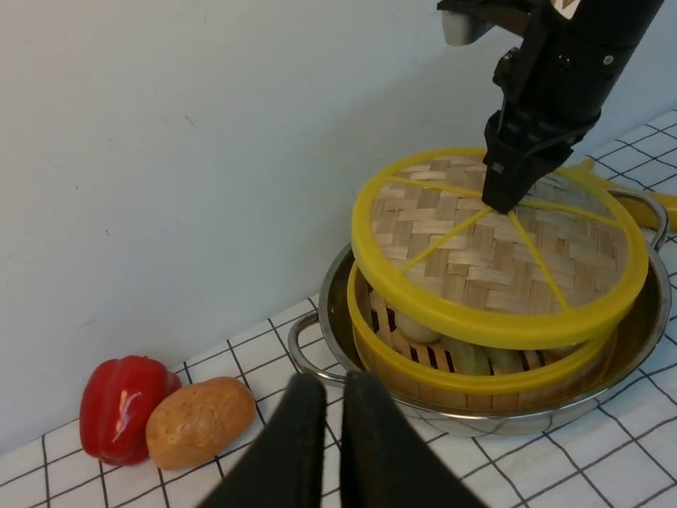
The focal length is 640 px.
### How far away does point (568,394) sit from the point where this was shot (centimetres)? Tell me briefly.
Point (568,394) is at a depth of 46.7 cm.

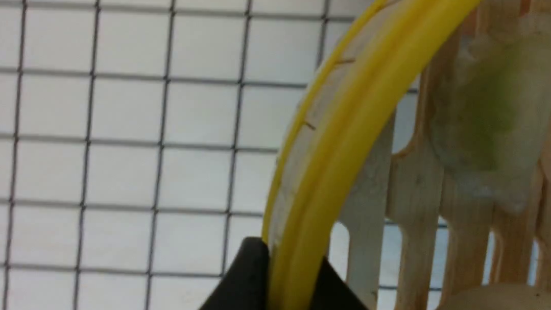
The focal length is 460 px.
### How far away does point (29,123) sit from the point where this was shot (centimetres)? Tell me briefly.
Point (29,123) is at a depth of 28.0 cm.

